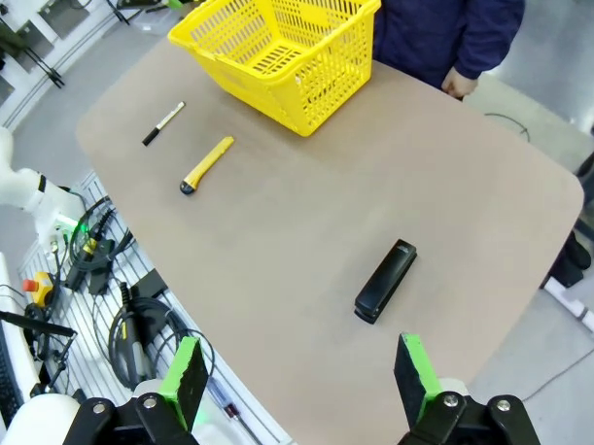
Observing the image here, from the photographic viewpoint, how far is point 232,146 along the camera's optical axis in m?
0.716

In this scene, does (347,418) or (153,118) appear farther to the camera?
(153,118)

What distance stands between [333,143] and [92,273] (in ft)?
1.982

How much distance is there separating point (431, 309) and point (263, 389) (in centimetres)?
27.2

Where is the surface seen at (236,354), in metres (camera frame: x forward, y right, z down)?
(0.539, -0.097, 0.212)

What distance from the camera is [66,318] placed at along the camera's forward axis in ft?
2.454

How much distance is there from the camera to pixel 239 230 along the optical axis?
63.0 centimetres

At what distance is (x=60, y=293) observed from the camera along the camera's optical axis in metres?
0.770

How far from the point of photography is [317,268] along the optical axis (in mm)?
541

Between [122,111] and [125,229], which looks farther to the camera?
[122,111]

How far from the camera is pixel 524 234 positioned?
428 mm

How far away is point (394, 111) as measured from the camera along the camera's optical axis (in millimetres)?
590

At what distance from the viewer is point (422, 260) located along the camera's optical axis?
47.8cm

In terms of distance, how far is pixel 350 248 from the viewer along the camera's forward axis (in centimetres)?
53.1

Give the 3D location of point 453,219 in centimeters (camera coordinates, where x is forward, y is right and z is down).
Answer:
(48.1, 22.7, -0.6)

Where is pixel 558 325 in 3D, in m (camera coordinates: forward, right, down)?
(0.891, 0.851, 0.324)

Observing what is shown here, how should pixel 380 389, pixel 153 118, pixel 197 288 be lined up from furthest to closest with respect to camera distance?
pixel 153 118 > pixel 197 288 > pixel 380 389

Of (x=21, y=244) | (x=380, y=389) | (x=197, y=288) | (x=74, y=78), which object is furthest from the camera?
(x=74, y=78)

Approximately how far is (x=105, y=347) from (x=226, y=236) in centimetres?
36.6

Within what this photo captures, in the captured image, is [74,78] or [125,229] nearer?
[125,229]

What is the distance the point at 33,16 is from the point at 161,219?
3739 mm

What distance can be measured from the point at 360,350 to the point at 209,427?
0.314 meters

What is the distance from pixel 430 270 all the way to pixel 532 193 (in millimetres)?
196
